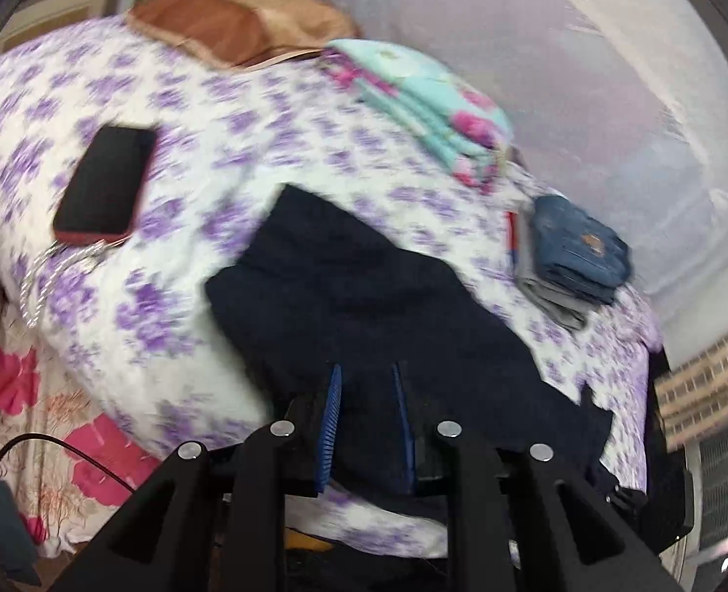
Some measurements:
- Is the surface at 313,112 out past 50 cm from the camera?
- nope
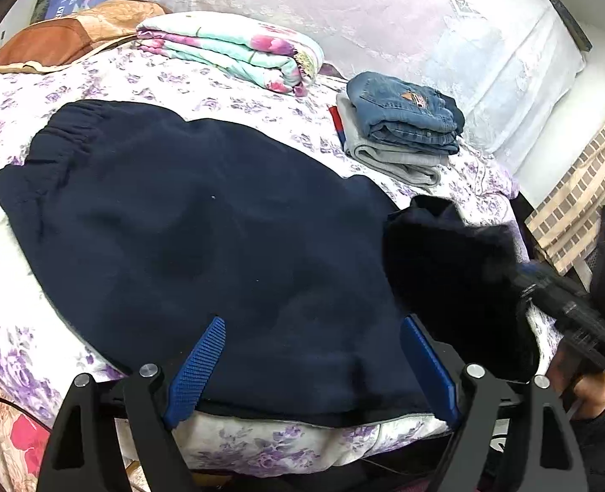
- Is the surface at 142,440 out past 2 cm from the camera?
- yep
